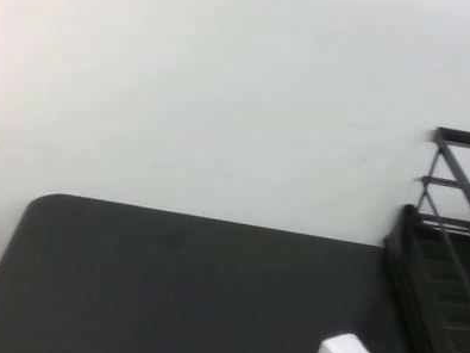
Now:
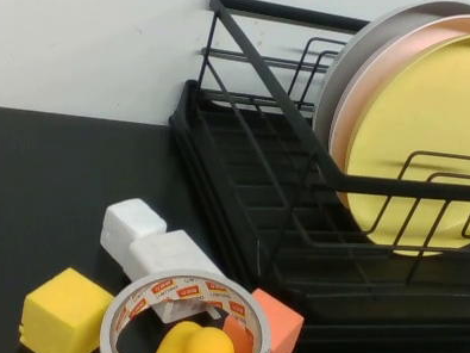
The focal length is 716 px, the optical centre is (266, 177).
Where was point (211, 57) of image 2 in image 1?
[430, 187]
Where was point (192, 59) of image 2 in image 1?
[411, 184]
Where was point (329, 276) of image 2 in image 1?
out of view
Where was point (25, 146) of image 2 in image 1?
[254, 262]
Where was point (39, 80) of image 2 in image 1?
[270, 198]
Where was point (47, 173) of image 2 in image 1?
[270, 292]
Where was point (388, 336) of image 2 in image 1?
out of view
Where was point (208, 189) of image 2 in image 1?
[419, 324]
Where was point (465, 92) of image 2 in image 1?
out of view
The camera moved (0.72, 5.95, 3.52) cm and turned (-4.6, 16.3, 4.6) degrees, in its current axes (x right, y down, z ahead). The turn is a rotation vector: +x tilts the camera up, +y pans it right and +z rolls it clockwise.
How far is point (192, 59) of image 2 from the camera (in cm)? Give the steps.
Same point in image 1: (411, 184)
Lens distortion: small
With the camera's turn undone = (411, 184) rotated by (4.6, -16.3, -4.6) degrees = (203, 123)
Parallax in y = 123 - 59 = 64 px
Pixels from centre = 123 - 177 = -54 px
Depth = (focal length · move down - pixels from centre · move ahead) / parallax = (716 · 5.95 - (-54) · 3.52) / 64 = (4260.2 - (-190.08)) / 64 = 4450.28 / 64 = 69.5 cm
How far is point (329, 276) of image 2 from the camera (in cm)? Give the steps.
Same point in image 1: out of view, so can't triangulate
Estimated depth ≈ 54.1 cm
